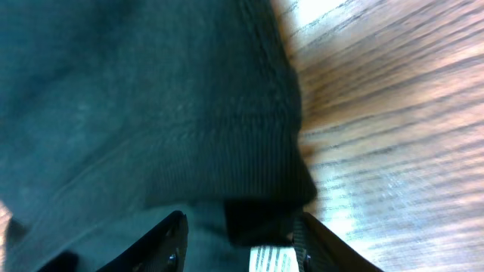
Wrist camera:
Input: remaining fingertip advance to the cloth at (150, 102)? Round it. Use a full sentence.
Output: Only counting the approach direction, the cloth at (150, 102) is forward of the fingertip plane by 6 centimetres.
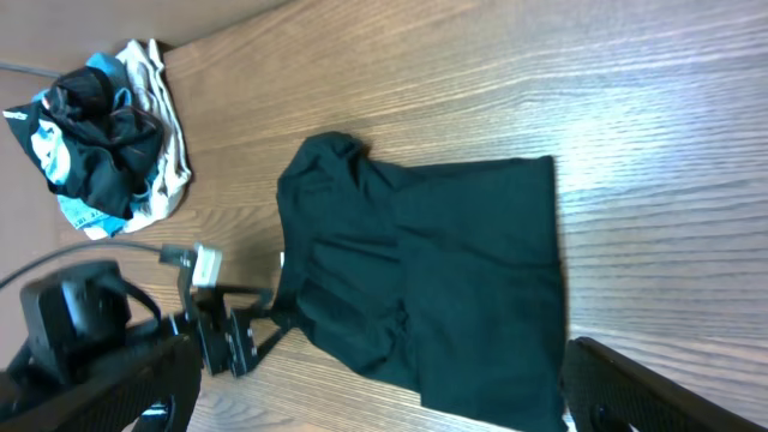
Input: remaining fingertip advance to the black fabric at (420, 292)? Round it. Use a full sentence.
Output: Only counting the approach direction, the black fabric at (420, 292) is forward of the fingertip plane by 25 centimetres.
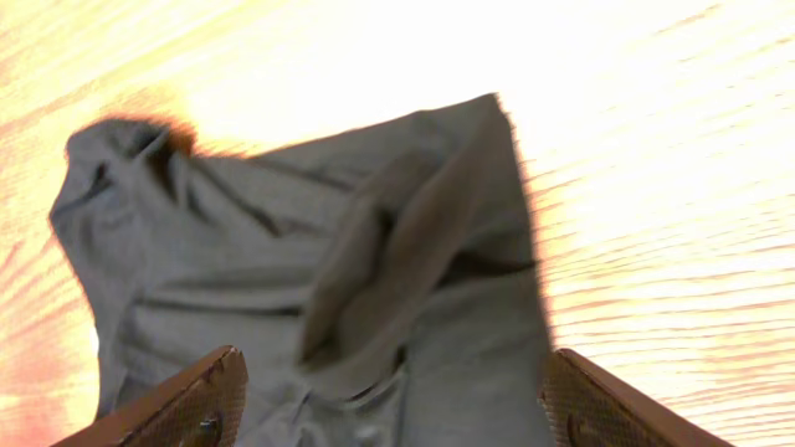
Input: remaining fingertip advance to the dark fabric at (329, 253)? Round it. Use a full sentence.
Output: Only counting the approach direction, the dark fabric at (329, 253) is forward of the fingertip plane by 14 centimetres.
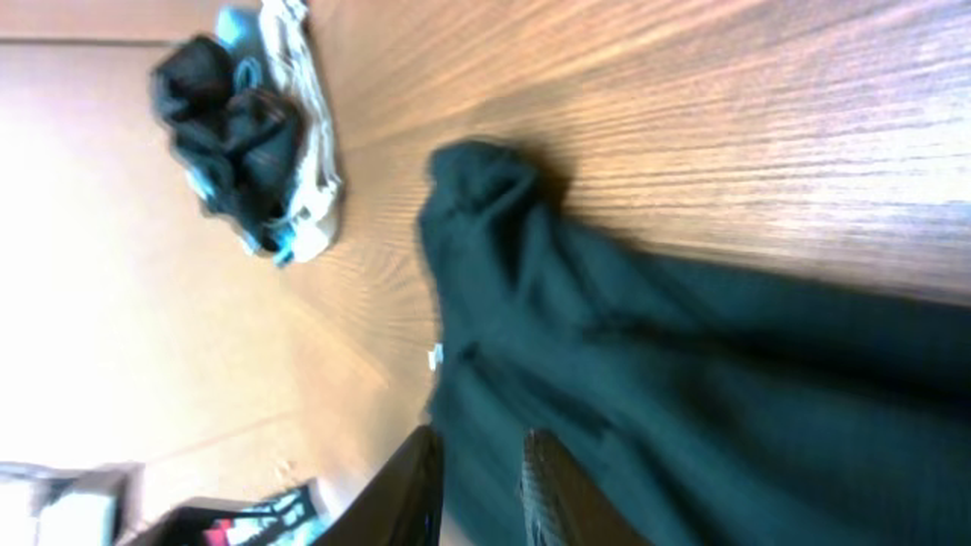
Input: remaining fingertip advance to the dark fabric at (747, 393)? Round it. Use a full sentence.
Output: Only counting the approach direction, the dark fabric at (747, 393) is forward of the fingertip plane by 5 centimetres.
